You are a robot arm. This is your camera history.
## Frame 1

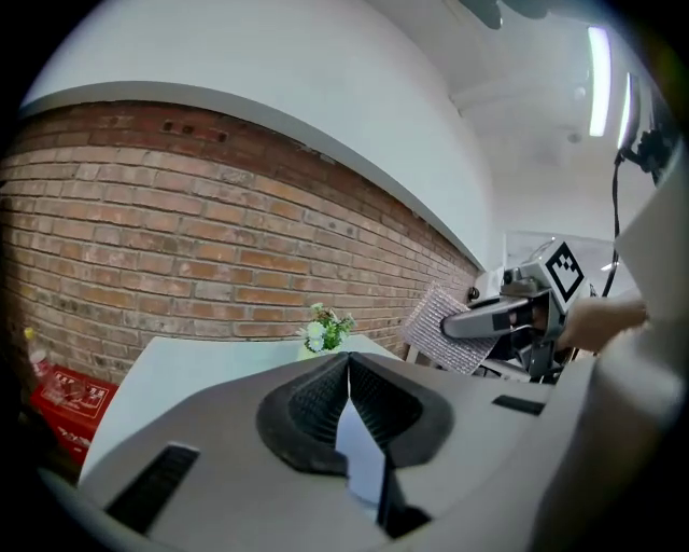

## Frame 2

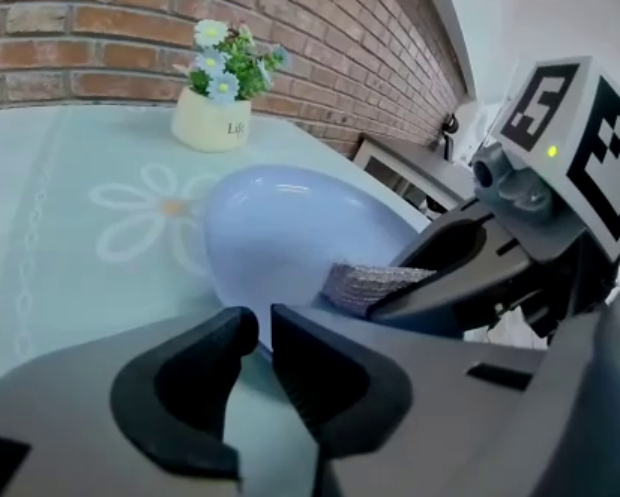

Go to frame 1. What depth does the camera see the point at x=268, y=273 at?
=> 487 millimetres
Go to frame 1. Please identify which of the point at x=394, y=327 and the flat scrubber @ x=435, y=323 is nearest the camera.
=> The flat scrubber @ x=435, y=323
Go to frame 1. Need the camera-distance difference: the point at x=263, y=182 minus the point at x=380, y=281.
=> -360 millimetres
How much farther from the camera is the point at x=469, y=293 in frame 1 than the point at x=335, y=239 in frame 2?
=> 1690 millimetres
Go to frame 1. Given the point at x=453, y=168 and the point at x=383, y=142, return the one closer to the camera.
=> The point at x=383, y=142
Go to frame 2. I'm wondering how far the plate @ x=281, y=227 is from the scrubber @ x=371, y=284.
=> 103 millimetres
